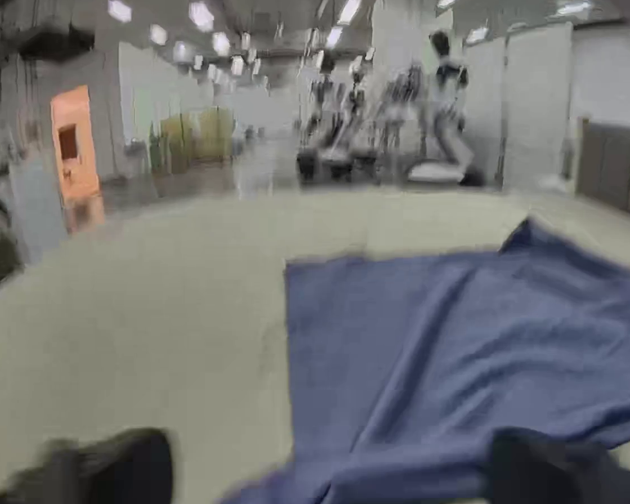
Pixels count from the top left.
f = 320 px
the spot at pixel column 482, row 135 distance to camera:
3.44 m
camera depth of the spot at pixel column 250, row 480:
0.19 m
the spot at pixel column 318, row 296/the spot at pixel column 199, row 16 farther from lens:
the spot at pixel column 199, row 16
